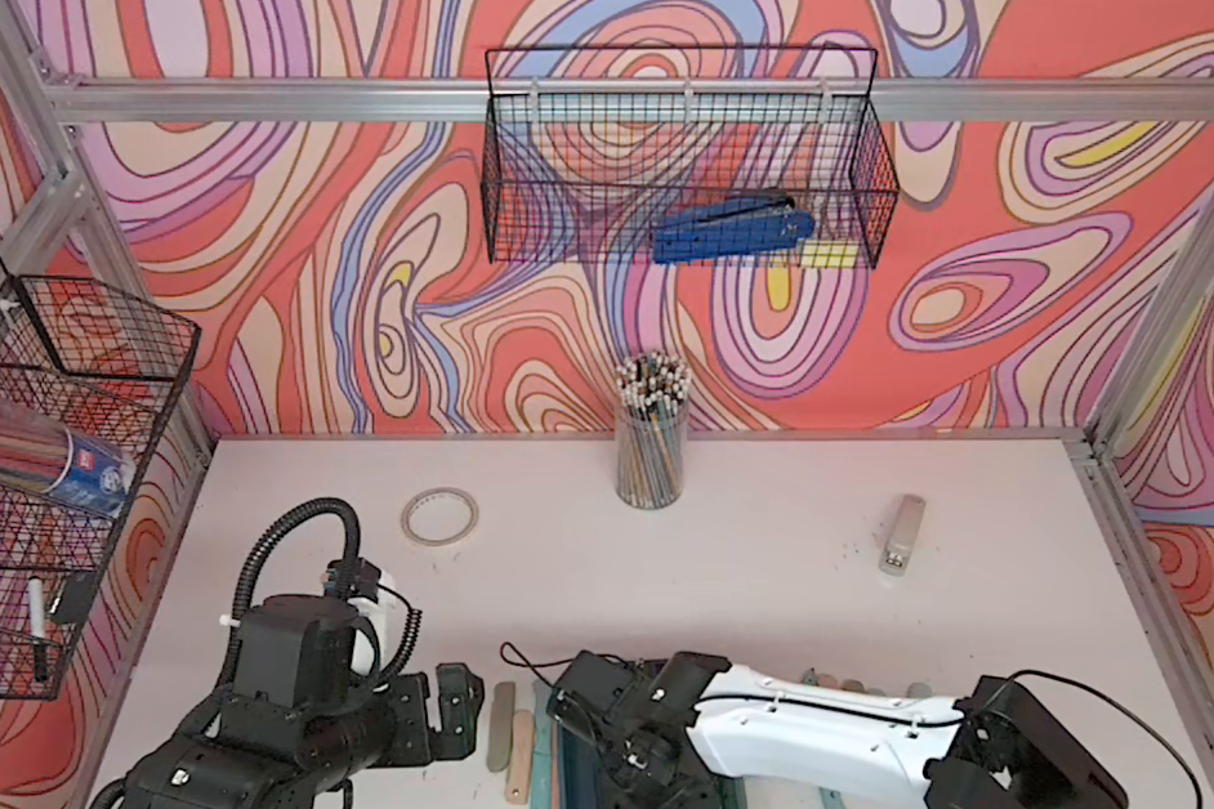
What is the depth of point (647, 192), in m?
1.018
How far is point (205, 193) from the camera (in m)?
1.001
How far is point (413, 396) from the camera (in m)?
1.221
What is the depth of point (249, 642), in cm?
53.8
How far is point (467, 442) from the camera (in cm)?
126.0
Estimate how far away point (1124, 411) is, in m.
1.221
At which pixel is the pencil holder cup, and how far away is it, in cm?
(651, 390), 102.5 cm
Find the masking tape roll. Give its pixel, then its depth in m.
(431, 490), 1.174 m
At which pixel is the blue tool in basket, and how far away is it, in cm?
(740, 226), 83.3 cm
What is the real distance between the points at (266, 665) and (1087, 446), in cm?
111.1
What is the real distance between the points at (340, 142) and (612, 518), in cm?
51.2
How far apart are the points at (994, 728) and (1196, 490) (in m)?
0.725
